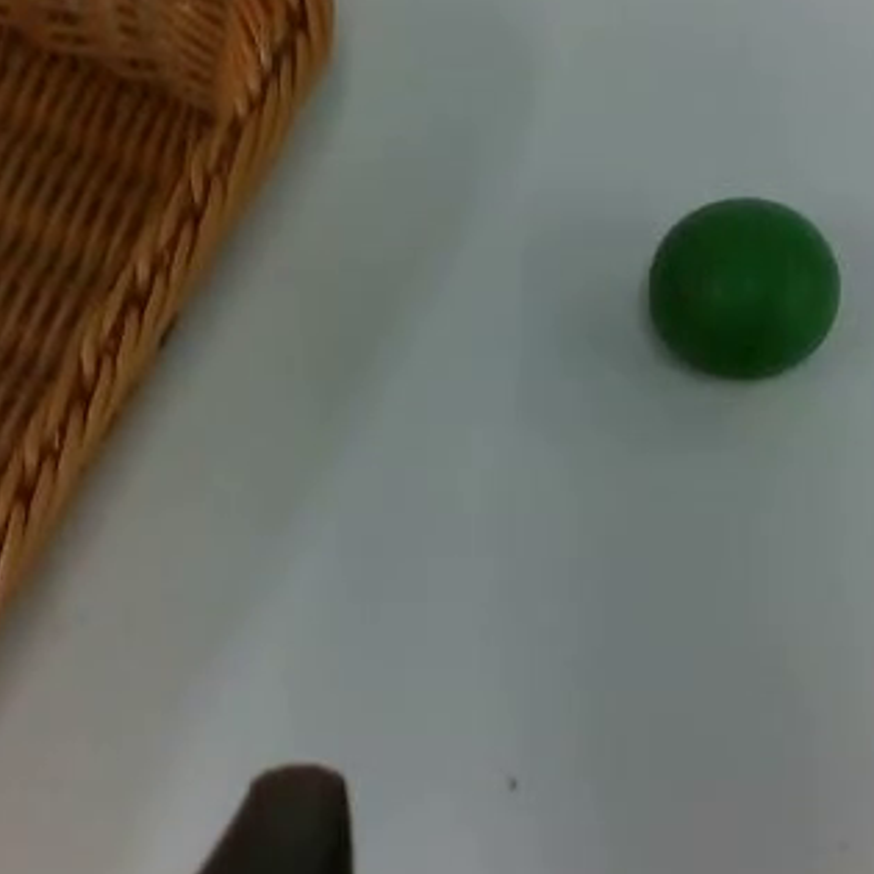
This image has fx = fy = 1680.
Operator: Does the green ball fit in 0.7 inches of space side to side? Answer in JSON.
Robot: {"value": false}
